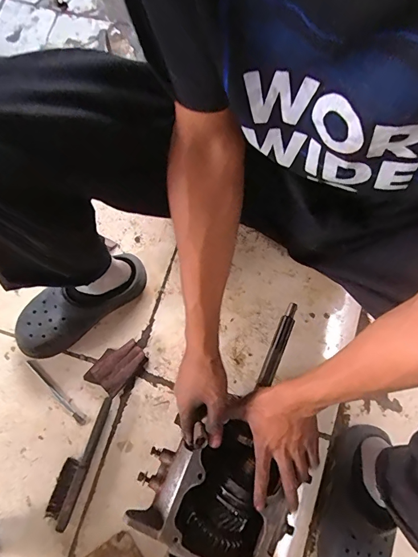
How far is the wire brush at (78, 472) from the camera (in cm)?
70.9
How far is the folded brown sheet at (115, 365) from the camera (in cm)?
74.4
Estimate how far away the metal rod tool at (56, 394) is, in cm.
74.8
